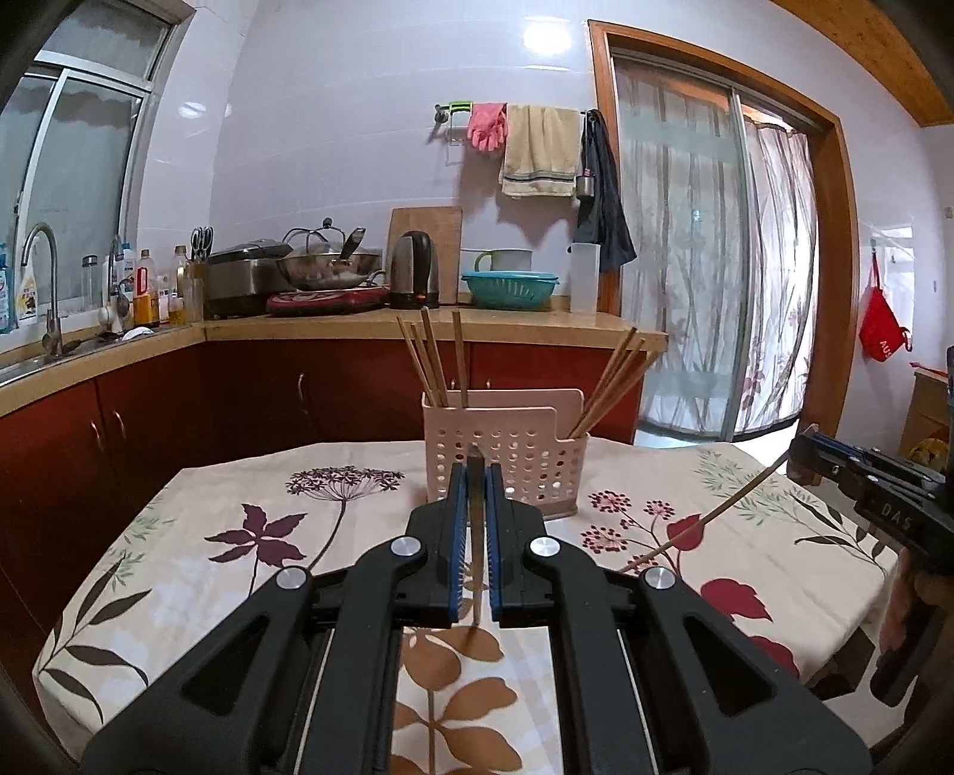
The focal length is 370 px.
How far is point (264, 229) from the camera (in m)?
1.256
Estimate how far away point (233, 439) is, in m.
0.869
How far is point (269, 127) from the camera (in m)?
1.130
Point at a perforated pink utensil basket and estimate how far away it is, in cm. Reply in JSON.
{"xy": [522, 428], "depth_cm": 37.8}
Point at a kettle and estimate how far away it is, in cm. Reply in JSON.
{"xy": [412, 264], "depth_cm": 98.6}
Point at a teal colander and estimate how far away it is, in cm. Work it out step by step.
Location: (492, 289)
Endpoints: (469, 290), (553, 290)
Apparent span = 553 - 469 = 84 px
Actual span ~ 24.5 cm
Depth = focal length * actual span / apparent span = 370 * 24.5 / 84 = 107.9 cm
